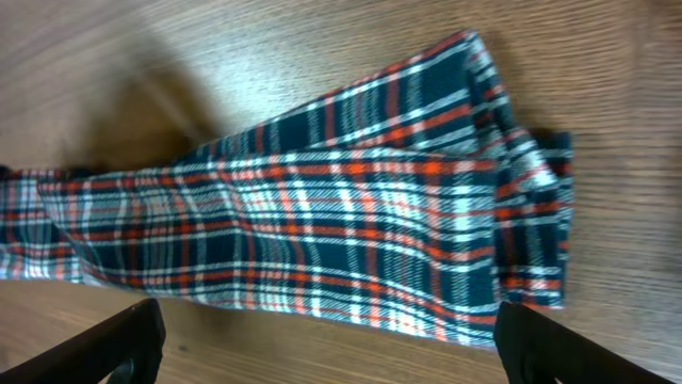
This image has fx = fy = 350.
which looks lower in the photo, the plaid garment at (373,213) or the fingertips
The fingertips.

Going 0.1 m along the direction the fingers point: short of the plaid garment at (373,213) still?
No.

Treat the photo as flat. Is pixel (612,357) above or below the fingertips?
Below.

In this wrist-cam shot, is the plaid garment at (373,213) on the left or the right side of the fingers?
Right.

